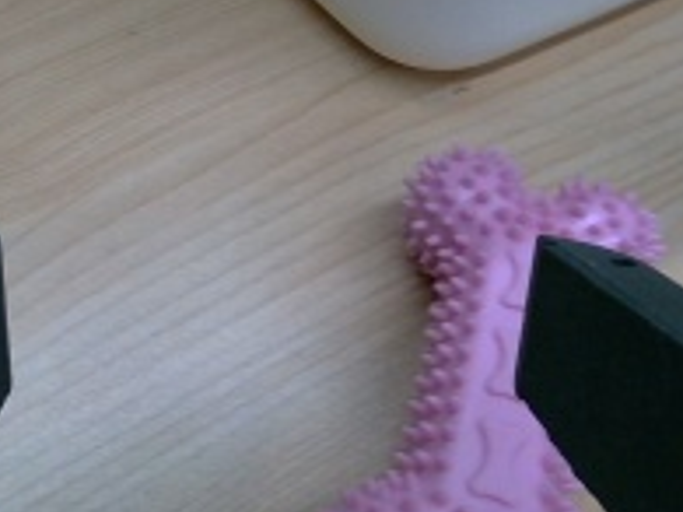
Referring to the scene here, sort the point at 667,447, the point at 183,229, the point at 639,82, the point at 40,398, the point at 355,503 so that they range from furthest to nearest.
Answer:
the point at 639,82 > the point at 183,229 > the point at 40,398 > the point at 355,503 > the point at 667,447

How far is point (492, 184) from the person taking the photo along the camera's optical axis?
7.31 inches

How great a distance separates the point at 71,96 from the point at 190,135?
0.039 metres

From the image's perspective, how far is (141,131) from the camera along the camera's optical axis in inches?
8.43

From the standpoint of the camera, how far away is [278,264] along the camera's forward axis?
19.8 cm

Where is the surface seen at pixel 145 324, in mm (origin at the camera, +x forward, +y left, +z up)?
(182, 48, -17)

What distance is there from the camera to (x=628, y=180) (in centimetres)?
23.1

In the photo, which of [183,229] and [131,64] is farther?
[131,64]

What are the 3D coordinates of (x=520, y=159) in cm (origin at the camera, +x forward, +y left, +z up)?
(23.0, -4.9, 2.8)

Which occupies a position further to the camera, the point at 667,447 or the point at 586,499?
the point at 586,499

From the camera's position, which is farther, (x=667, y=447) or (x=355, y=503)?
(x=355, y=503)

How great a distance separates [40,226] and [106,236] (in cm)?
1.8

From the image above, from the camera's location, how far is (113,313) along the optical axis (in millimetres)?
182

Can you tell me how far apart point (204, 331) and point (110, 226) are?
0.040 meters

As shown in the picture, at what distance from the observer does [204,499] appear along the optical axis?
0.162 metres

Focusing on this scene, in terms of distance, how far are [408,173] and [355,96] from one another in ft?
0.104

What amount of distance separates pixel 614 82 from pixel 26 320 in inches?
7.48

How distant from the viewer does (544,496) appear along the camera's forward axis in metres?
0.144

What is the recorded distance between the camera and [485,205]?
18.2 cm

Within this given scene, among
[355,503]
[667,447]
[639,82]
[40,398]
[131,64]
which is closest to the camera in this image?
[667,447]

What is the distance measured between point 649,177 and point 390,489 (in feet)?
0.441

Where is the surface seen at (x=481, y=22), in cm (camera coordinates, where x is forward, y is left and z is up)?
(21.8, -3.7, 6.4)

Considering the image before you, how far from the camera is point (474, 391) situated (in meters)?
0.154
